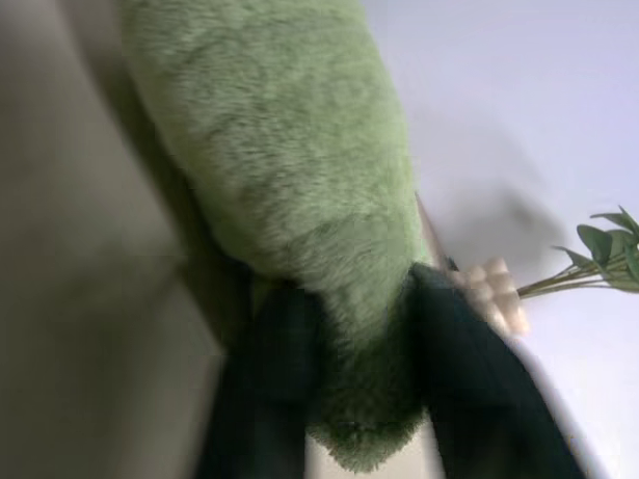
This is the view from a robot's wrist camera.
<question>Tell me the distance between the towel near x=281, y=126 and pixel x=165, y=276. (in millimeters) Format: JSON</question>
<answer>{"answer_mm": 40}</answer>
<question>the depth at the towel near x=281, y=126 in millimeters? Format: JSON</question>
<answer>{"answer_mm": 71}</answer>
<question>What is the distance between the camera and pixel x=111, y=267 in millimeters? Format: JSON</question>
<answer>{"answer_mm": 77}</answer>
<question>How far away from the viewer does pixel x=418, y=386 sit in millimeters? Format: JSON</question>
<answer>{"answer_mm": 77}</answer>
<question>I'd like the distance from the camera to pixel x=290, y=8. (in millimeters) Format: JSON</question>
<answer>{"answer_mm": 76}</answer>
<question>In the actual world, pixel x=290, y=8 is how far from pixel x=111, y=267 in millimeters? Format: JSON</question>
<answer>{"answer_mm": 59}</answer>
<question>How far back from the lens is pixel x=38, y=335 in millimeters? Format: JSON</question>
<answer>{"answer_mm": 66}</answer>
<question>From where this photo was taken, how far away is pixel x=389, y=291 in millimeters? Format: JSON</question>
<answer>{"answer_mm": 76}</answer>
